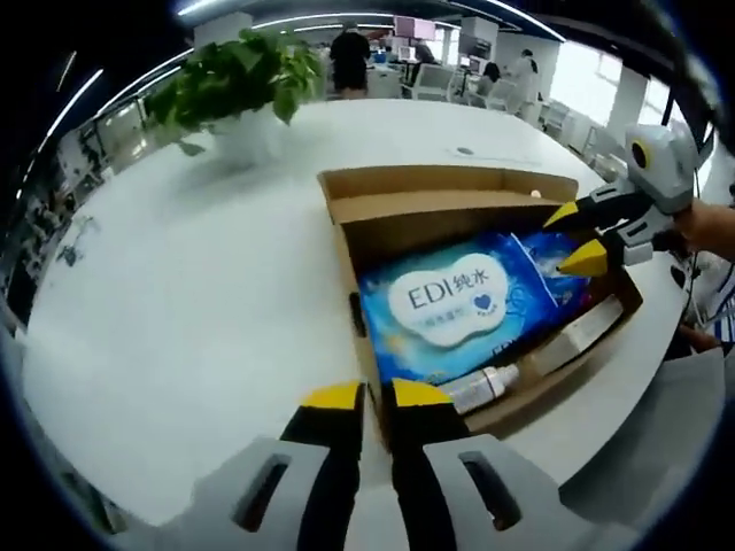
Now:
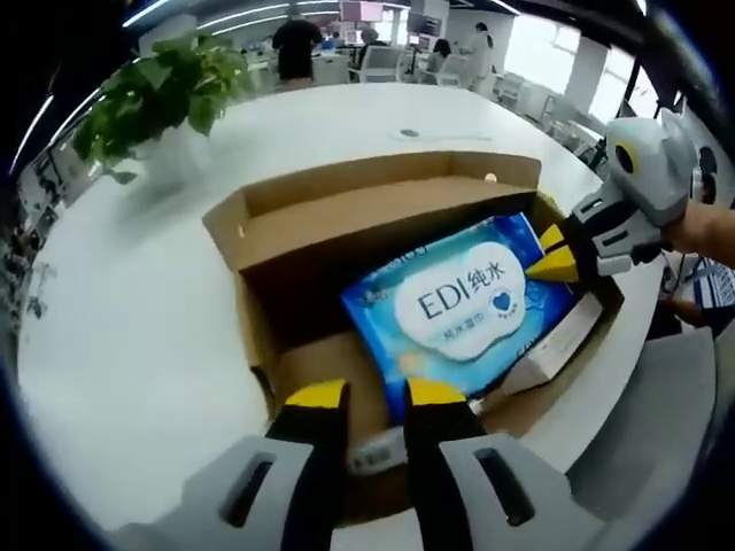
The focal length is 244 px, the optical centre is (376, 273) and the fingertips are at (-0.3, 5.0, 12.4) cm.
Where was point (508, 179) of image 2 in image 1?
[550, 196]
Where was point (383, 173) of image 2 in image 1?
[445, 180]
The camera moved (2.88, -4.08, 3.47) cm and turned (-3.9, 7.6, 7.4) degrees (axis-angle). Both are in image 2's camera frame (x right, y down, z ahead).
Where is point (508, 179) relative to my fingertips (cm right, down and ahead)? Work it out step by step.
Same point in image 1: (550, 196)
Lens distortion: too large to triangulate
Depth by eye ≈ 25.1 cm
Right of the camera ≈ 16.2 cm
Down from the camera ≈ -11.5 cm
From the fingertips = (right, down, depth) - fingertips = (16.2, -11.5, 25.1) - (-0.3, 5.0, 12.4) = (16.5, -16.5, 12.7) cm
Between the fingers? no
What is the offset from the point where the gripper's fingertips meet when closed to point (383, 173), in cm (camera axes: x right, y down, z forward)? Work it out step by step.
Same point in image 1: (445, 180)
Lens distortion: too large to triangulate
Depth by eye ≈ 29.7 cm
Right of the camera ≈ 0.8 cm
Down from the camera ≈ -12.9 cm
From the fingertips = (right, down, depth) - fingertips = (0.8, -12.9, 29.7) - (-0.3, 5.0, 12.4) = (1.1, -17.9, 17.3) cm
Between the fingers? no
